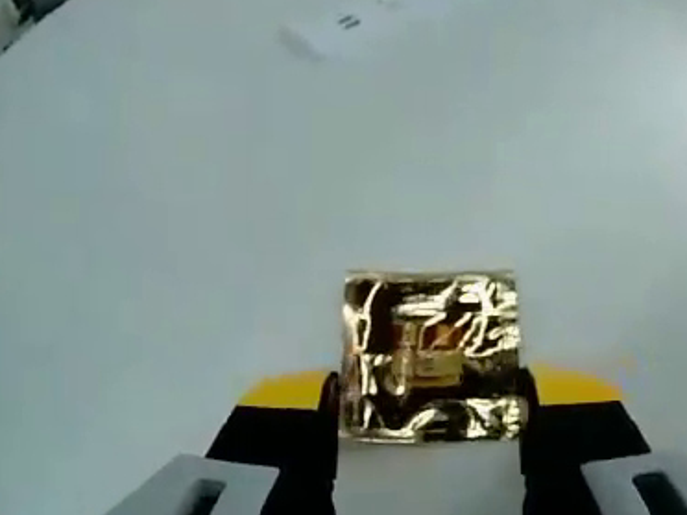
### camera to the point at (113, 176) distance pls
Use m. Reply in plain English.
About 0.208 meters.

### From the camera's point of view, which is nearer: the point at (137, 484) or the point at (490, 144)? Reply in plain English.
It's the point at (137, 484).

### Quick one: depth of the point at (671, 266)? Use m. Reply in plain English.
Around 0.131 meters.

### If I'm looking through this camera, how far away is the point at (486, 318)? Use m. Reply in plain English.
Roughly 0.132 meters from the viewpoint.

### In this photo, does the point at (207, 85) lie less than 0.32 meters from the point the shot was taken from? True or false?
True

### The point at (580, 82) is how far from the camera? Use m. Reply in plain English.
The point at (580, 82) sits about 0.188 meters away.

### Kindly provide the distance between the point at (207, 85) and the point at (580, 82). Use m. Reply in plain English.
Close to 0.240 meters.

